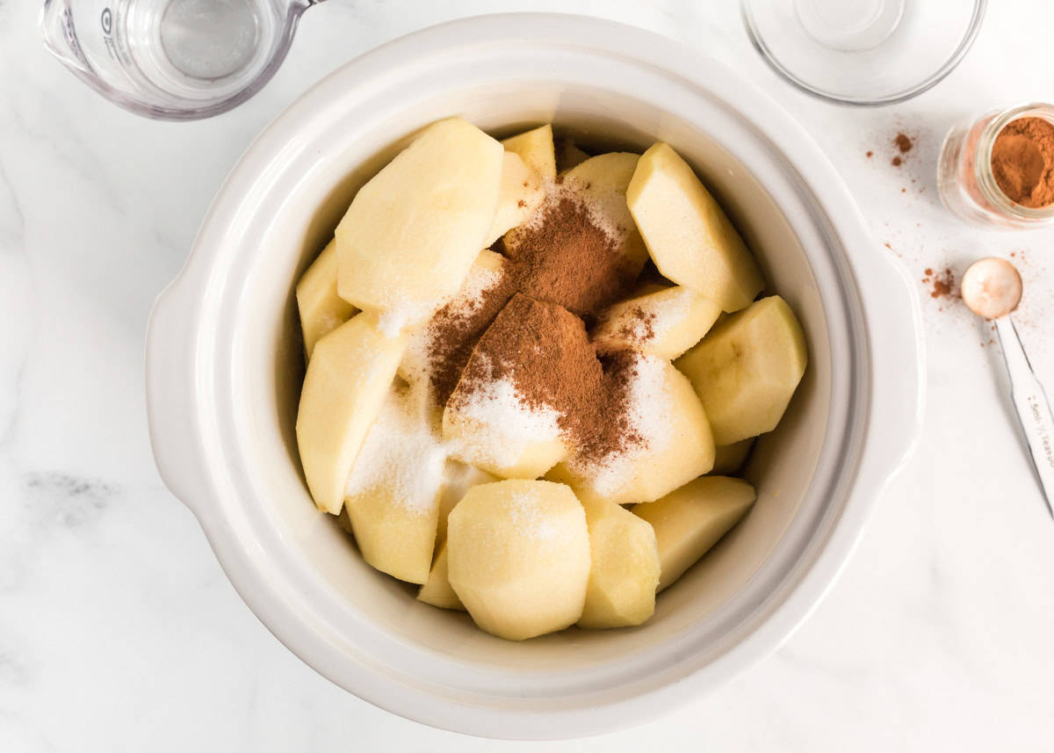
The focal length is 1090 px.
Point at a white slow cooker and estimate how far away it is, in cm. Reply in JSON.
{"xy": [263, 378], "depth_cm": 41.9}
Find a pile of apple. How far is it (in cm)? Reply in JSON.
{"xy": [520, 510], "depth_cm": 40.1}
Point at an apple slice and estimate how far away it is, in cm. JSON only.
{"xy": [421, 224], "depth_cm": 40.0}
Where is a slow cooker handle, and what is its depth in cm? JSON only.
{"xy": [175, 396], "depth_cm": 39.1}
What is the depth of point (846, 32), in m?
0.533
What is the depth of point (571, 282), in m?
0.429
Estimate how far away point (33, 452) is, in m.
0.503
